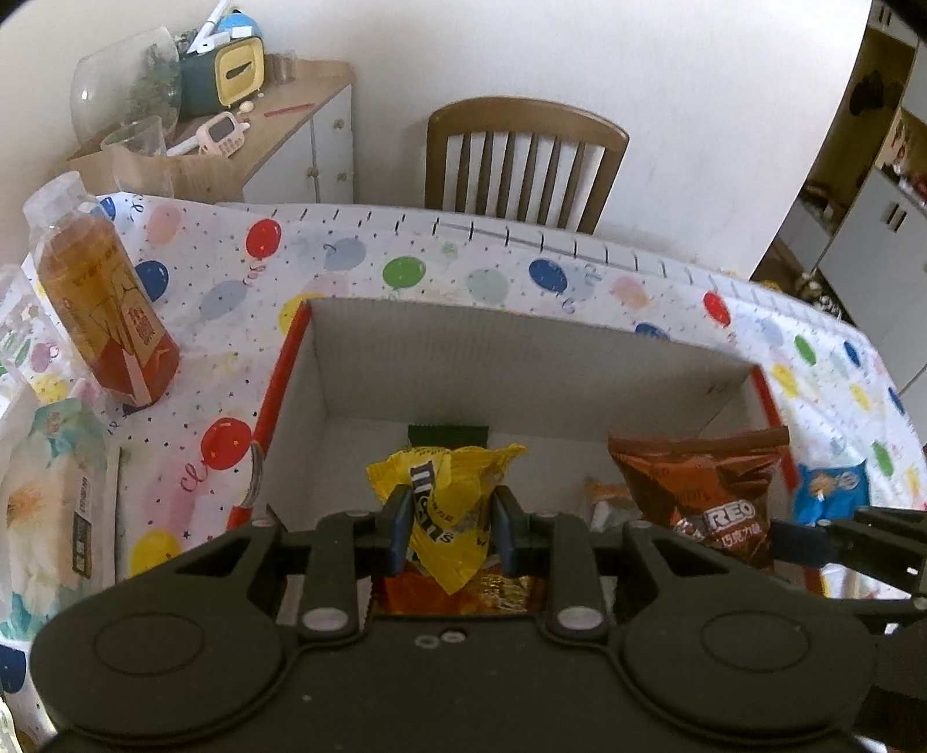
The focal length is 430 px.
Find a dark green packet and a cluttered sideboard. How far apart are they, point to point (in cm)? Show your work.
Dark green packet: pixel (447, 433), depth ≈ 28.3 cm
Cluttered sideboard: pixel (278, 116), depth ≈ 57.9 cm
Offset across the image ≈ 58.0 cm
Depth offset = 57.9 − 28.3 = 29.6 cm
Straight-line distance = √(offset across the image² + depth offset²) = √(58.0² + 29.6²) = 65.1 cm
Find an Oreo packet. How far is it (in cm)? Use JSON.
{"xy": [706, 493], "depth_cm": 15.1}
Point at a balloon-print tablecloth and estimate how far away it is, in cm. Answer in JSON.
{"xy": [463, 271], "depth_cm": 39.7}
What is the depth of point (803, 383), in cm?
37.8
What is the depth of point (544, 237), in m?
0.444
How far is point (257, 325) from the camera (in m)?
0.334
